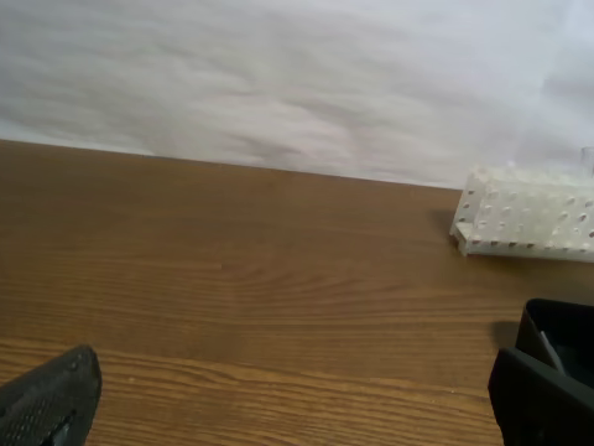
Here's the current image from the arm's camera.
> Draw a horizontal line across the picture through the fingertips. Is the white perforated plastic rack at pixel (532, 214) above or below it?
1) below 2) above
2
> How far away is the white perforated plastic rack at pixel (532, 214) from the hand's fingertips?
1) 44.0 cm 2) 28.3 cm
1
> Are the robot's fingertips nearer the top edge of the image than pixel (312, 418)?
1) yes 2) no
1
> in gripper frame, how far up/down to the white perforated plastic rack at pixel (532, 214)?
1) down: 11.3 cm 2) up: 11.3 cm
1
